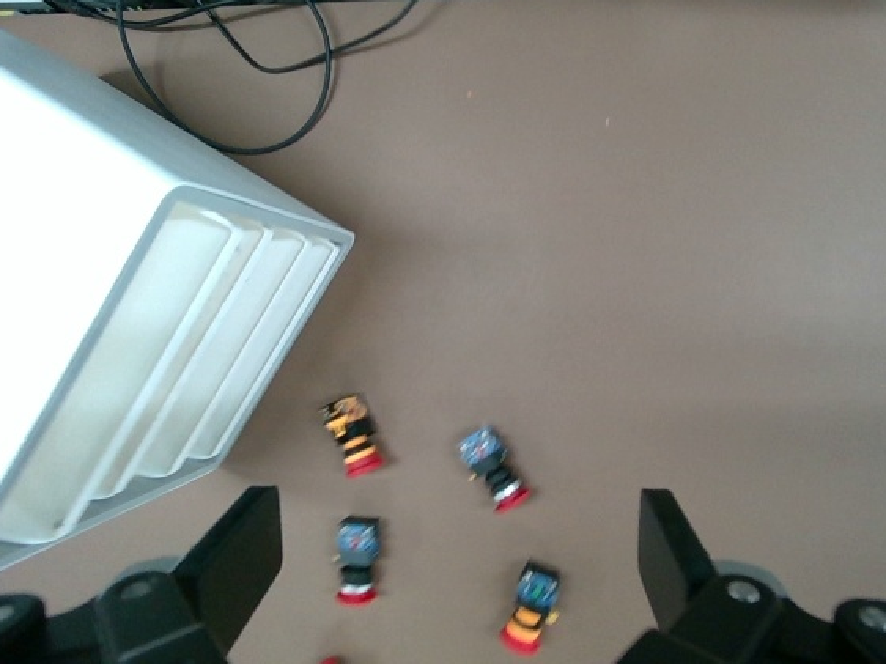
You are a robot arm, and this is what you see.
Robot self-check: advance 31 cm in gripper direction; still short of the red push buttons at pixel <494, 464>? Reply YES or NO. YES
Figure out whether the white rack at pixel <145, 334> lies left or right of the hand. left
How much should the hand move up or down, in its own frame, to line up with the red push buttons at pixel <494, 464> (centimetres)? down 13.4 cm
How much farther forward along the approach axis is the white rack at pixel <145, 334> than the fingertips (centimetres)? 23.9 cm
